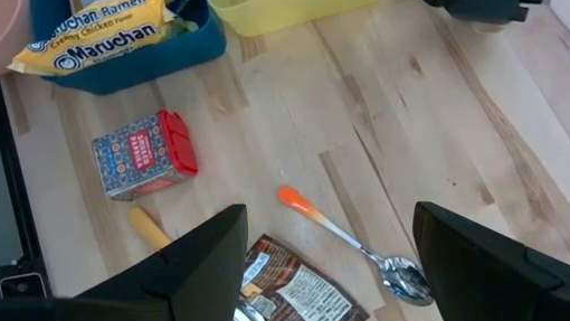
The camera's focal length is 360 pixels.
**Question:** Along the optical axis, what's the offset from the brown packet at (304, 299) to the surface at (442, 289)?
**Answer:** -0.239 metres.

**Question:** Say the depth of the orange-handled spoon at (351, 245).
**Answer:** 0.343 metres.

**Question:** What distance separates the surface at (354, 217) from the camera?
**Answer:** 0.347 metres.

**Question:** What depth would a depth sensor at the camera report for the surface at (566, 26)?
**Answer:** 0.338 metres.

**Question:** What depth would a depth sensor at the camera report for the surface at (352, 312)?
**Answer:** 0.331 metres.

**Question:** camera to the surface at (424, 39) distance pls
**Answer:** 0.365 metres.

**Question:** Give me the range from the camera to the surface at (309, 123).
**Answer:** 0.374 metres.

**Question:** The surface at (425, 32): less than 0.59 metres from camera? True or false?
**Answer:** True.

